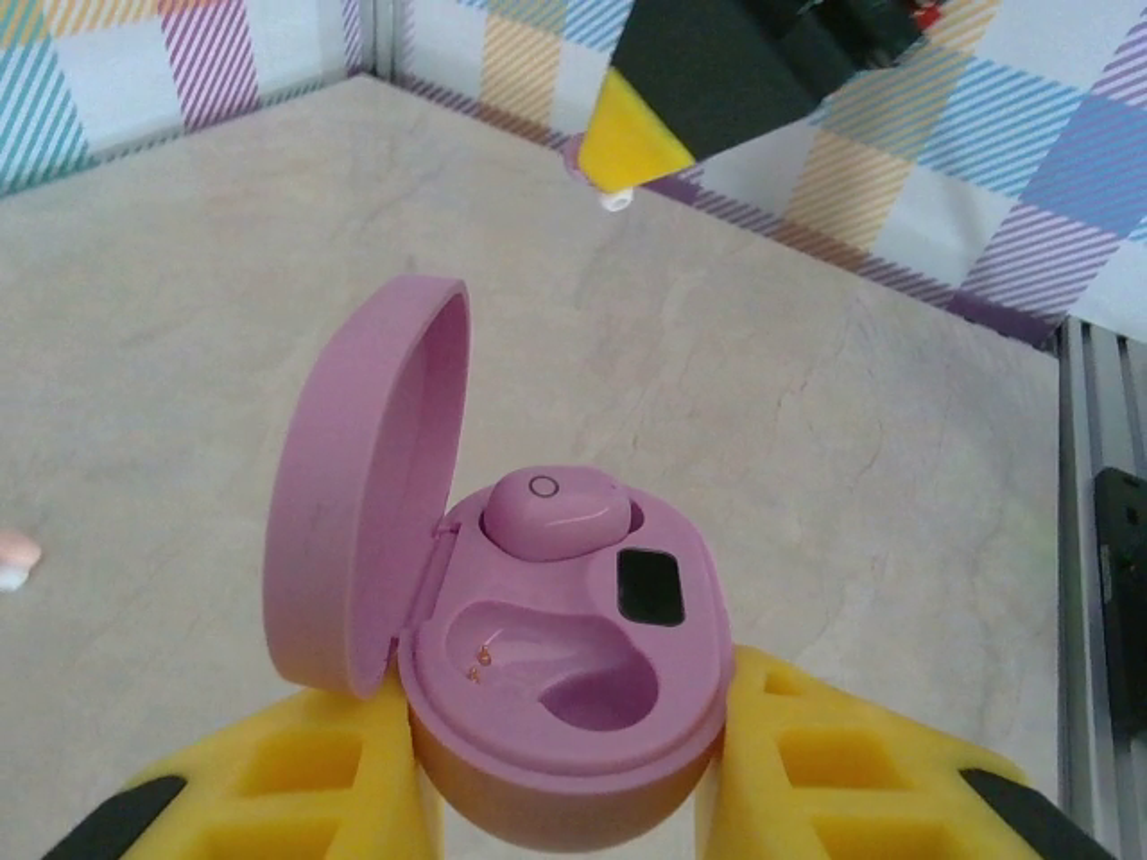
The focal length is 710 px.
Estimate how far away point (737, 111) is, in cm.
18.5
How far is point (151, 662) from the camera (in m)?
0.281
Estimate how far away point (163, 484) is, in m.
0.341
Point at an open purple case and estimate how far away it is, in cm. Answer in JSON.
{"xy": [366, 486], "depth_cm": 5.8}
